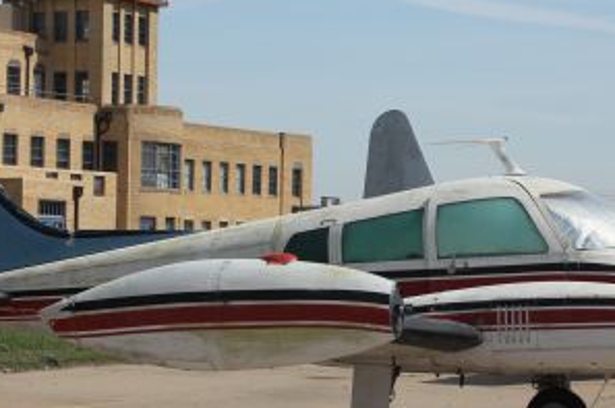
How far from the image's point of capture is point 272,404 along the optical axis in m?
17.0

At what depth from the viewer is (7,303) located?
13.6 m

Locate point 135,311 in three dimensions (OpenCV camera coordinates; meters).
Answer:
(-1.12, 0.70, 10.12)

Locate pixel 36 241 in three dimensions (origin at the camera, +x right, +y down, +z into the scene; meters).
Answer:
(-2.45, 0.34, 14.14)

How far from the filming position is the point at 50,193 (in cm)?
7287

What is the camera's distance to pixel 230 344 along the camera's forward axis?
9.90 metres

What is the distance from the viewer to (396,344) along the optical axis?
10684 millimetres

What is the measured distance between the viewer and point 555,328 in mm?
10564

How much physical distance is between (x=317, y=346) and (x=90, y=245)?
4.54 metres

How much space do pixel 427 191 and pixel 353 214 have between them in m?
0.65

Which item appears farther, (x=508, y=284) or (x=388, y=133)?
(x=388, y=133)

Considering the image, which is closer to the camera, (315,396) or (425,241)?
(425,241)

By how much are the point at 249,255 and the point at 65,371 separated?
9179 mm

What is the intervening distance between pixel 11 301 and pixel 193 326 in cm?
405

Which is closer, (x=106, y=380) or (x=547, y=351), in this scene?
(x=547, y=351)

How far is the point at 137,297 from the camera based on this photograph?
399 inches

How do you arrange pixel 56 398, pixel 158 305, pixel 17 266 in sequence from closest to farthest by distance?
pixel 158 305, pixel 17 266, pixel 56 398

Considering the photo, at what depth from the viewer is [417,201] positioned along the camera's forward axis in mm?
11849

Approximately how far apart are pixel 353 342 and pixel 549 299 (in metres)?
1.66

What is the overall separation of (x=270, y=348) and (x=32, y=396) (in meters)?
8.54

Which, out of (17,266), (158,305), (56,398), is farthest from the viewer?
(56,398)

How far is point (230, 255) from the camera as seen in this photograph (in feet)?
40.9

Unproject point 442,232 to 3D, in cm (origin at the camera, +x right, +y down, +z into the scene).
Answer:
(102, 22, 1168)
